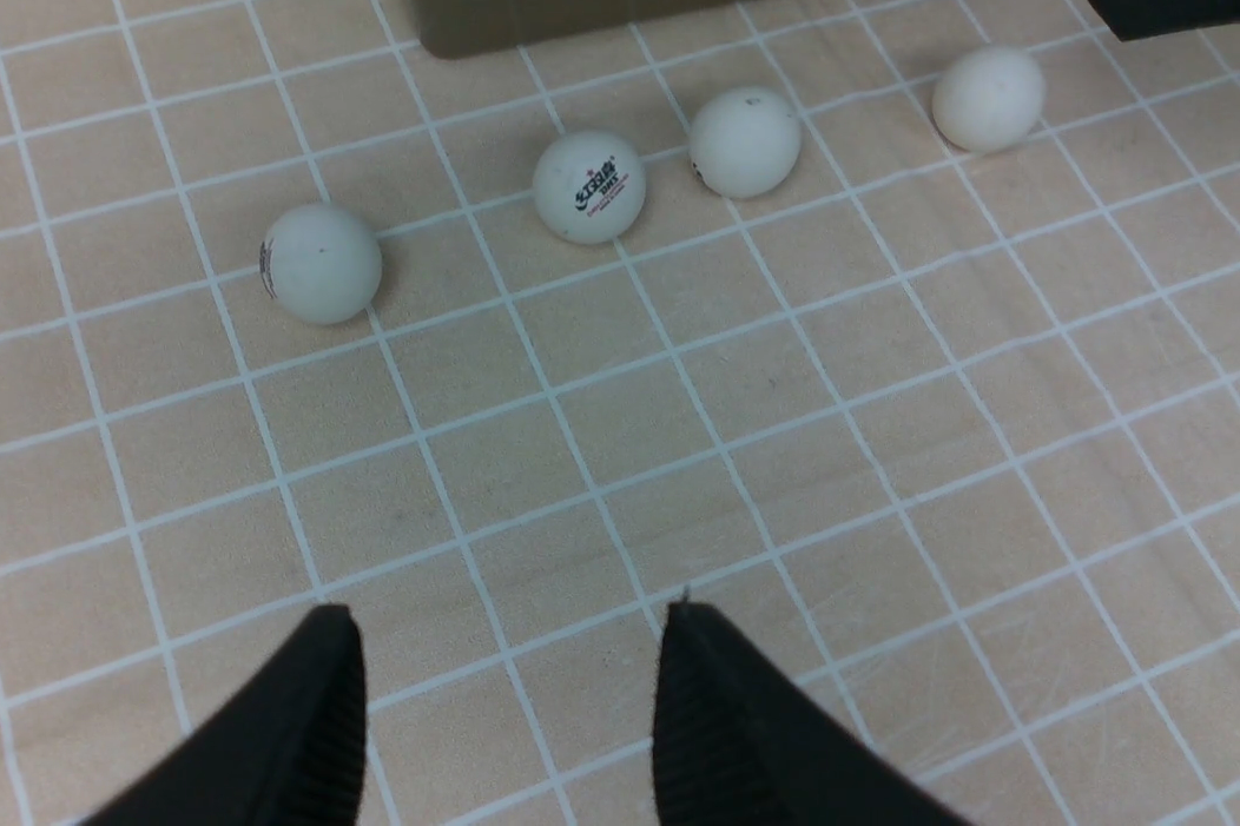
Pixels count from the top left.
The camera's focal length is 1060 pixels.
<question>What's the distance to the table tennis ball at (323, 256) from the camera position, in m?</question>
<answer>about 0.338 m</answer>
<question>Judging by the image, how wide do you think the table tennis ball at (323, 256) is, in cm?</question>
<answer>about 3.9 cm</answer>
